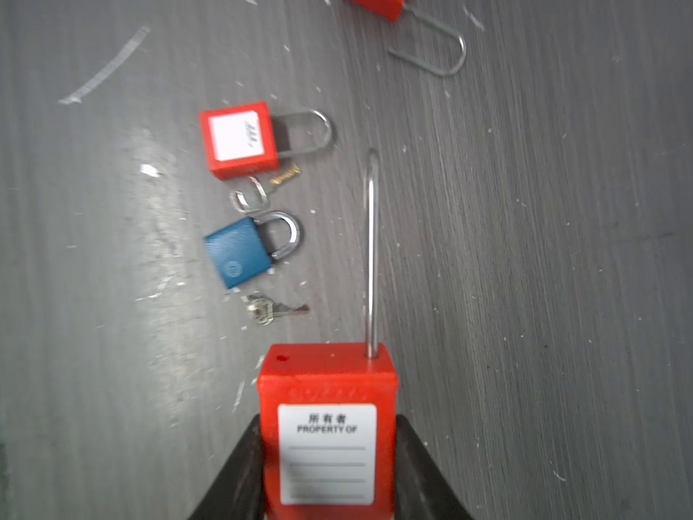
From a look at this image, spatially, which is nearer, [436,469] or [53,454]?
[436,469]

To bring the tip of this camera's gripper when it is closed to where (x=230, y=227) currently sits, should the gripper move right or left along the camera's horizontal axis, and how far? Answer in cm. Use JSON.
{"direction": "left", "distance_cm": 7.3}

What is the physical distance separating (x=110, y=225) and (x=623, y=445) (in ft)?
1.40

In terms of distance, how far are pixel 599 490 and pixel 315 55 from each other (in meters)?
0.39

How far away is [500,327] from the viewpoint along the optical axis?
0.24 meters

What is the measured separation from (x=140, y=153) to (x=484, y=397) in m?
0.31

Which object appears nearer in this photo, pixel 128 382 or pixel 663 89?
pixel 128 382

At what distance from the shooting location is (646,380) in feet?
0.83

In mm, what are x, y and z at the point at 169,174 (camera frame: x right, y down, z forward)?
(-128, -57, 203)

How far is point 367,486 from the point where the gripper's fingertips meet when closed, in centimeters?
1.9

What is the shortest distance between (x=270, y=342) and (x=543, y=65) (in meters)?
0.30

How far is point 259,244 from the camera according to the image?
19.7cm

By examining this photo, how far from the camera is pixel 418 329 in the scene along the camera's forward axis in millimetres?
226

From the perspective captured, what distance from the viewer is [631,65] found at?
25.9cm

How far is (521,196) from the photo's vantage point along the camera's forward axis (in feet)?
0.79

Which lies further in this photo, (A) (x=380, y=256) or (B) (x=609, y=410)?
(B) (x=609, y=410)

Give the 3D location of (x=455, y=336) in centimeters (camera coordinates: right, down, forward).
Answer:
(8.3, 5.6, 23.0)

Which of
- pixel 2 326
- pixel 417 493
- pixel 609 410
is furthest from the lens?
pixel 609 410

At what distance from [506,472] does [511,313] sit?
116 mm

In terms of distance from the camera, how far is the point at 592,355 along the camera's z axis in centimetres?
24.7

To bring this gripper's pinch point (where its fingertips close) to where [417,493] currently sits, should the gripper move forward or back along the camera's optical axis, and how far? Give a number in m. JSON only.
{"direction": "back", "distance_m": 0.025}

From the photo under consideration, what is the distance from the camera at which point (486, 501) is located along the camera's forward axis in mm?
230

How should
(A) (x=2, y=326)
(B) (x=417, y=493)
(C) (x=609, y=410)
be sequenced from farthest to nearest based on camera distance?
(C) (x=609, y=410), (A) (x=2, y=326), (B) (x=417, y=493)

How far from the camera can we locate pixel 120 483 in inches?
7.57

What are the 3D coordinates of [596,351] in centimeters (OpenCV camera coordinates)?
(20.1, 6.9, 24.8)

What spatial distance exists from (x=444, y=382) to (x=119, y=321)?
0.793 feet

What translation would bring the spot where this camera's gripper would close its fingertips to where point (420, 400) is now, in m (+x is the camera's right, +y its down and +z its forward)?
(0.062, 0.049, 0.131)
